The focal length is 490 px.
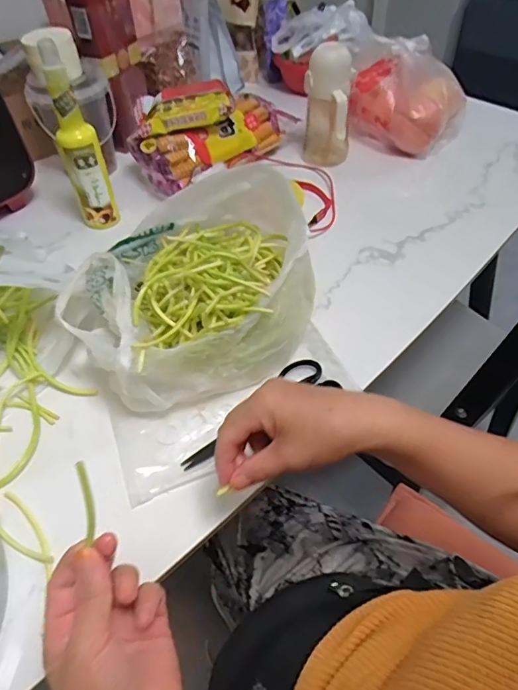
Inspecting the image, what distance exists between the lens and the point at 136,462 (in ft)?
1.53

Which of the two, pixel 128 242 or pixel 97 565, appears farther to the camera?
pixel 128 242

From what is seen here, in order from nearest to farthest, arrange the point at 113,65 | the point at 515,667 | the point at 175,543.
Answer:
the point at 515,667 → the point at 175,543 → the point at 113,65

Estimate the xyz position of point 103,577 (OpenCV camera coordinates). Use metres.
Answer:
(-0.093, 0.139, 0.294)

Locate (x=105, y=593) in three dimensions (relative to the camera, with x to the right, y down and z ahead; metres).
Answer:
(-0.090, 0.147, 0.289)

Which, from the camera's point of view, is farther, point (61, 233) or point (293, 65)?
point (293, 65)

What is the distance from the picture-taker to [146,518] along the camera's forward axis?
43.9cm

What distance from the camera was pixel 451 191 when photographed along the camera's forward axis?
83.8 centimetres

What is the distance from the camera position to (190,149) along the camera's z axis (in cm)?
75.4

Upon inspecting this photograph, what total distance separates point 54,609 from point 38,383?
27.9cm

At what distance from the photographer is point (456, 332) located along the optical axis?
97.1cm

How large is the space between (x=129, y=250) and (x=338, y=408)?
0.35m

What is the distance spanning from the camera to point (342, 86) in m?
0.74

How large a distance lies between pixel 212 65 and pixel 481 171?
1.824 feet

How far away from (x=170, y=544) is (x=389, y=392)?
2.073ft

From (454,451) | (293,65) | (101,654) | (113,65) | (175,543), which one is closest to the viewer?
(101,654)

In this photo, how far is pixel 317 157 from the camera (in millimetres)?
836

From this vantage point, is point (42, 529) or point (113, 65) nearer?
point (42, 529)

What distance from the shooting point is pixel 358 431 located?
1.113 ft

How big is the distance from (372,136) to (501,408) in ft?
1.70

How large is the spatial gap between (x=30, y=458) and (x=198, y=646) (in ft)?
2.33

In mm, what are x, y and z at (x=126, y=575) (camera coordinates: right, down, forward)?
(-83, 145, 308)

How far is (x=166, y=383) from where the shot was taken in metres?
0.48
